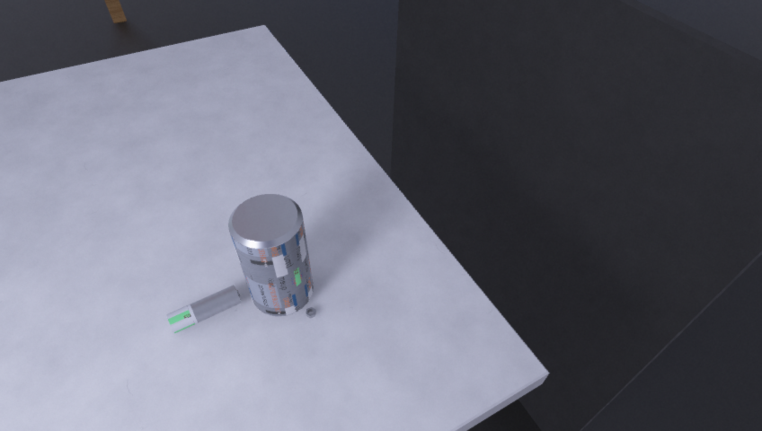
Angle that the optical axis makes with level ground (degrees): 48°
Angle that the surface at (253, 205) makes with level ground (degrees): 0°
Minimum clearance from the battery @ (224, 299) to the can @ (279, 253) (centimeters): 1 centimetre
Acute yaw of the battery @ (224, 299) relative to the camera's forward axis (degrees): 57°
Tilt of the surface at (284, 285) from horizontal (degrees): 90°
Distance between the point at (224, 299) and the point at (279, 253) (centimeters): 11 centimetres
